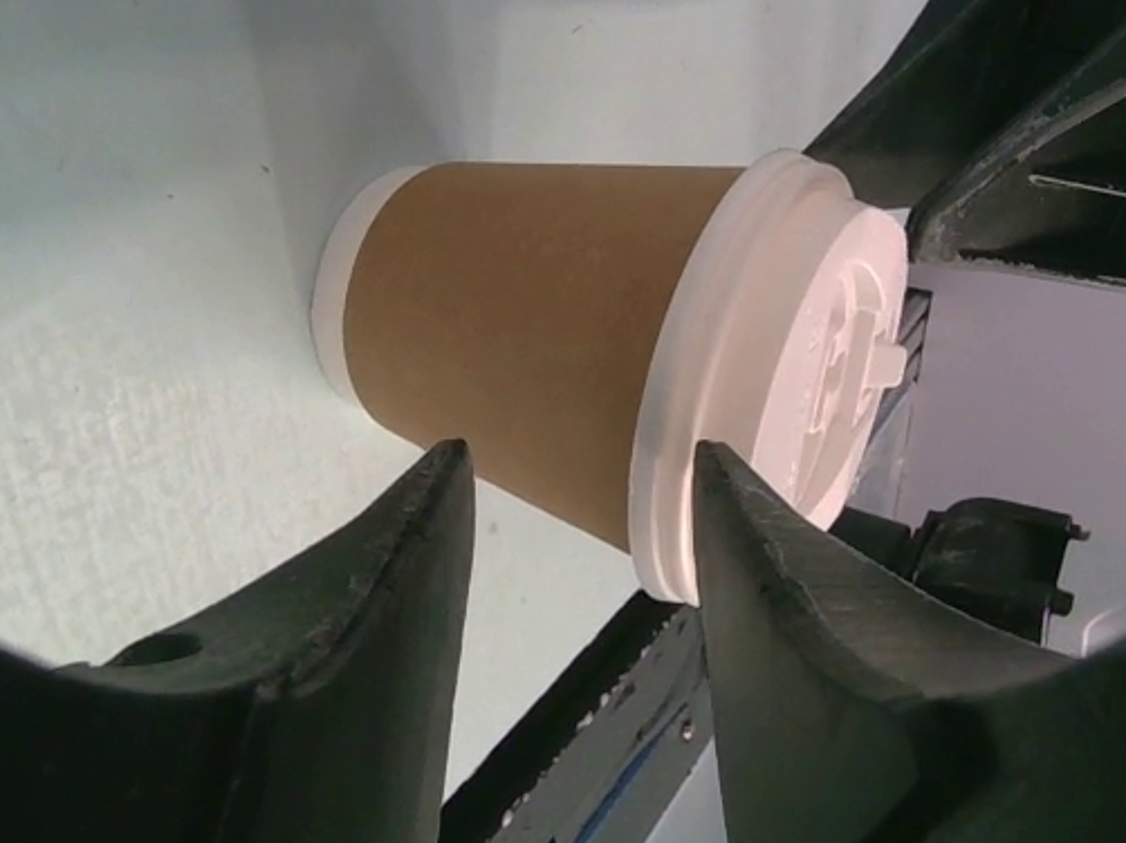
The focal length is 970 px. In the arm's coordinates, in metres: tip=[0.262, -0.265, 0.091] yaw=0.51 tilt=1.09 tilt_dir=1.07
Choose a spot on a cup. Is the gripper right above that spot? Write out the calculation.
Cup: at (582, 317)
Spot straight below the gripper: (214, 351)
Error right in the picture ≈ 0.020 m
Error up in the picture ≈ 0.015 m
Picture right, in the arm's axes = (cos(yaw), sin(yaw)) = (cos(0.51), sin(0.51)) = (0.873, 0.488)
Picture up, in the arm's axes = (-sin(yaw), cos(yaw)) = (-0.488, 0.873)
Move = error right * picture right + error up * picture up = 0.020 * (0.873, 0.488) + 0.015 * (-0.488, 0.873) = (0.010, 0.023) m
New position = tip + move = (0.262, -0.265) + (0.010, 0.023) = (0.272, -0.242) m
Length of the move = sqrt(0.010^2 + 0.023^2) = 0.025 m
Lined up (within 0.02 m)? 0.025 >= 0.02, so no
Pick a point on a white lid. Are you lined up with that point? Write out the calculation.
White lid: at (779, 357)
Spot straight below the gripper: (214, 351)
Error right in the picture ≈ 0.026 m
Error up in the picture ≈ 0.013 m
Picture right, in the arm's axes = (cos(yaw), sin(yaw)) = (cos(0.51), sin(0.51)) = (0.873, 0.488)
Picture up, in the arm's axes = (-sin(yaw), cos(yaw)) = (-0.488, 0.873)
Move = error right * picture right + error up * picture up = 0.026 * (0.873, 0.488) + 0.013 * (-0.488, 0.873) = (0.016, 0.024) m
New position = tip + move = (0.262, -0.265) + (0.016, 0.024) = (0.278, -0.241) m
Length of the move = sqrt(0.016^2 + 0.024^2) = 0.029 m
Lined up (within 0.02 m)? 0.029 >= 0.02, so no
